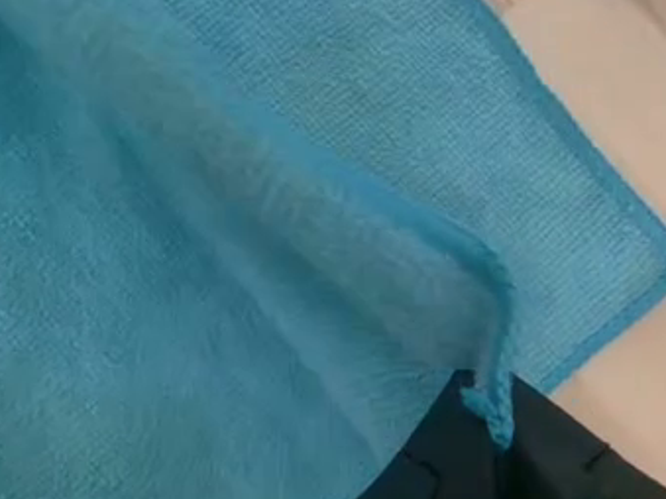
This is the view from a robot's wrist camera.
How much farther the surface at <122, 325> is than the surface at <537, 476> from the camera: 3.6 inches.
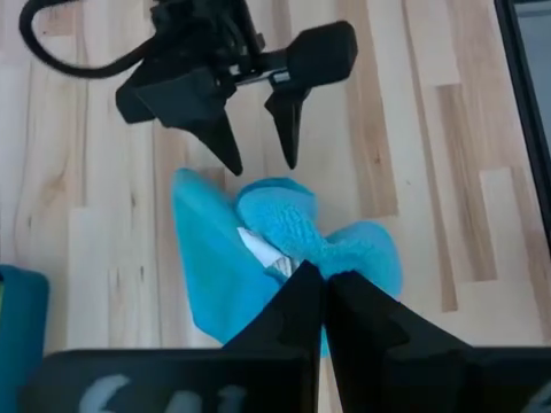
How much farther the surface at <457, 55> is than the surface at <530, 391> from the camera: 14.6 inches.
